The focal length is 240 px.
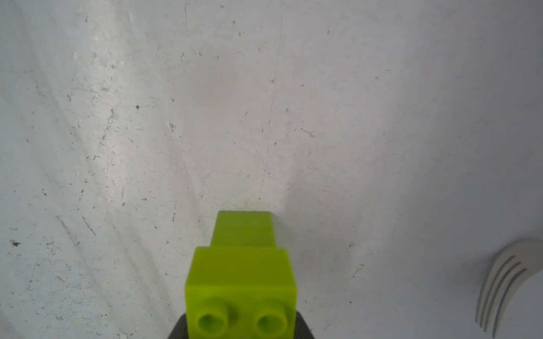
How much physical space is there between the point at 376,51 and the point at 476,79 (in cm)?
5.0

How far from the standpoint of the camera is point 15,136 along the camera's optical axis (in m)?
0.118

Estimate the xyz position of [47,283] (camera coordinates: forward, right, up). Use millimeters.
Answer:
(145, -155, -73)

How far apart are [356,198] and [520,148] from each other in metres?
0.083

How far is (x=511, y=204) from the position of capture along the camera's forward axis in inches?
6.04

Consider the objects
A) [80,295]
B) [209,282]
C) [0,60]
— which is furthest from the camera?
[80,295]

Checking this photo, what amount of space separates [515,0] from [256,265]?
0.498ft

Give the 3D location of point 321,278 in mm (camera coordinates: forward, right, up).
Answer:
(160, 32, -66)

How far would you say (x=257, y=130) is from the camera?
0.130 meters

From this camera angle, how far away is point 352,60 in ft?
0.409

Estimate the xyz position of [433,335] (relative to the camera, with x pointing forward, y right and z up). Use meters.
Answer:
(0.180, 0.112, -0.109)

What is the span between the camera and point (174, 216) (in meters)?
0.139

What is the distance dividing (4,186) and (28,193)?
1.4 centimetres

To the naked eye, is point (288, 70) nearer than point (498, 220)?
Yes

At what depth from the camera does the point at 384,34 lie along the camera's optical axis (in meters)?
0.123

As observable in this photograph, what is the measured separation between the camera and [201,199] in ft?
0.451

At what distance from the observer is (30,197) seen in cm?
12.8

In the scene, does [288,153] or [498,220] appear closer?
[288,153]

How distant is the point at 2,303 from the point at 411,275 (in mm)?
284

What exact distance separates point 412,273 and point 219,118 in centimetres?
14.8

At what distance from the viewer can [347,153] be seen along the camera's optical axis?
13.7cm

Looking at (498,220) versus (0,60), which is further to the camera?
(498,220)

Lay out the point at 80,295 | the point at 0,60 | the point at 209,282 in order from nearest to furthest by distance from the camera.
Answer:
1. the point at 209,282
2. the point at 0,60
3. the point at 80,295
